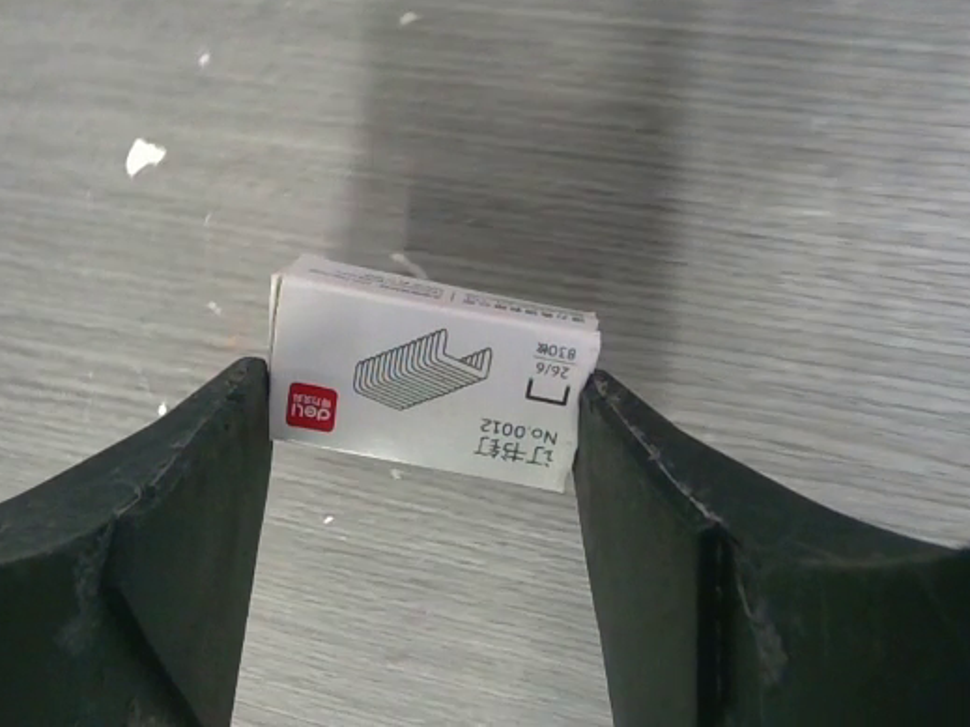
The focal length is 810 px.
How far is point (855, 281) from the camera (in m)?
0.153
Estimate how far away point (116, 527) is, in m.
0.076
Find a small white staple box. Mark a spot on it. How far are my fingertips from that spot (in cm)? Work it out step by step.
Where the fingertips would meet: at (422, 387), depth ≈ 14.9 cm
Small white staple box: at (428, 372), depth ≈ 13.5 cm
Forward = object depth - fingertip depth = 13.5 - 14.9 = -1.4 cm
Right of the fingertips ≈ 0.1 cm
Down from the fingertips ≈ -0.4 cm
Total distance = √(forward² + right² + down²) = √((-1.4)² + 0.1² + (-0.4)²) = 1.5 cm
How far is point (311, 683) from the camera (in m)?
0.219
